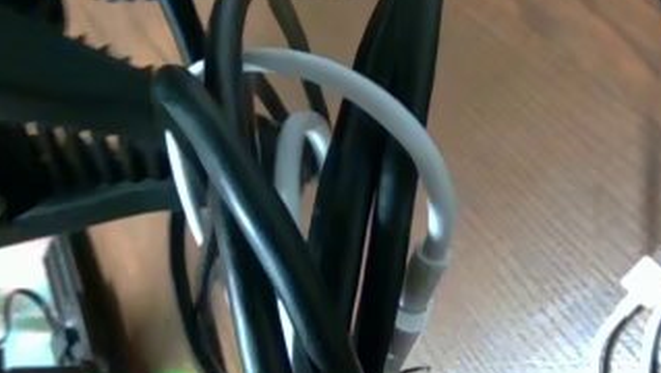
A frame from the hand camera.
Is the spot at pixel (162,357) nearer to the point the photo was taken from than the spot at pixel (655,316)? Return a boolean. False
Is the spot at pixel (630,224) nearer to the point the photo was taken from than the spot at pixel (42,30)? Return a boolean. False
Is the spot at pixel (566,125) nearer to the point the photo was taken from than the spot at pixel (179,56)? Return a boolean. True
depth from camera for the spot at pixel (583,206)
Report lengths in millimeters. 261 mm
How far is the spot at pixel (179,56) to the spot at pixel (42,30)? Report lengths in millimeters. 445 mm
